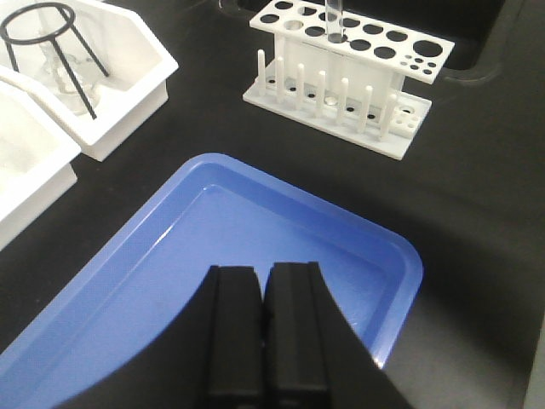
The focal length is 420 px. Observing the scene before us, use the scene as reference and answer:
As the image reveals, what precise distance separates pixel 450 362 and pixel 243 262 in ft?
0.643

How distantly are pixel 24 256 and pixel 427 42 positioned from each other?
474 millimetres

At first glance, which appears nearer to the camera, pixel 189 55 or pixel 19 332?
pixel 19 332

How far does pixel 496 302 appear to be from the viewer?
375mm

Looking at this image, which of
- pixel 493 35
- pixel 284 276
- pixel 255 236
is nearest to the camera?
pixel 284 276

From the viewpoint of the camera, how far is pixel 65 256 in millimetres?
422

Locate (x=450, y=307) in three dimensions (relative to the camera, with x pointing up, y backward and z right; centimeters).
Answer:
(-10.6, -37.4, 16.3)

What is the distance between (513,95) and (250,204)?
36.1 cm

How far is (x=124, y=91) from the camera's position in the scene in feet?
1.865

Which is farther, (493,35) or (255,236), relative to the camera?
(493,35)

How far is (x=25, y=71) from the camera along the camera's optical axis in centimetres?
47.9

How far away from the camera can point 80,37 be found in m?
0.506

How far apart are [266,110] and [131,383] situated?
0.488 metres

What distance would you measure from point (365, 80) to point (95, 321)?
36.5cm

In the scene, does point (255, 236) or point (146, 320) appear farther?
point (255, 236)

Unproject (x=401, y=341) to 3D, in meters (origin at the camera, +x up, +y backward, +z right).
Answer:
(-0.130, -0.358, 0.115)

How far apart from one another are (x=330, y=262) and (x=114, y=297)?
0.206 meters

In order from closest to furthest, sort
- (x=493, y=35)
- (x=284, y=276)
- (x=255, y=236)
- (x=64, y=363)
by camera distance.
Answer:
(x=284, y=276) < (x=64, y=363) < (x=255, y=236) < (x=493, y=35)

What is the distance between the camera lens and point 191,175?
441mm

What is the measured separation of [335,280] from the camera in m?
0.392

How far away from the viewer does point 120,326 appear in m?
0.375

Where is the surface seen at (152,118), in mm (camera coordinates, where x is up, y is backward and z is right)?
(89, -537, -145)

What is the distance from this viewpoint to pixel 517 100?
1.714 ft
